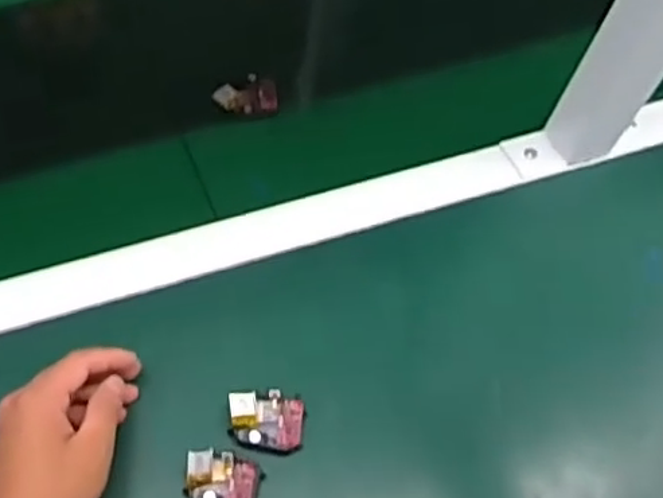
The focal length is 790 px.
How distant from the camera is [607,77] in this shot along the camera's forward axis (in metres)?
0.610

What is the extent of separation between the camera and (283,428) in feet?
1.707

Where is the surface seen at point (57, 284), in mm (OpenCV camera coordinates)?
(-211, 27, 576)

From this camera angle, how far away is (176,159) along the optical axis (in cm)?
63.8

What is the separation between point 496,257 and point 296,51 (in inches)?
21.66

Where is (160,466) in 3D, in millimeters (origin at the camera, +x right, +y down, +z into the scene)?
(-111, 141, 497)

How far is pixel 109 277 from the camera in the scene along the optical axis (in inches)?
22.91

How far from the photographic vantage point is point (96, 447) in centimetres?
45.2

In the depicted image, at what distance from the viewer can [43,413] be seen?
440mm

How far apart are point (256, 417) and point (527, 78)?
0.366 m

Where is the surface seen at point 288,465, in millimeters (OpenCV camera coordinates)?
(-30, 140, 513)

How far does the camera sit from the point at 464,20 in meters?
1.070

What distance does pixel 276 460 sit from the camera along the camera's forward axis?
1.686 feet

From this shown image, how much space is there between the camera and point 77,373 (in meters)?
0.460

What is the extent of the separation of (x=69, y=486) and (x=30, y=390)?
2.37 inches
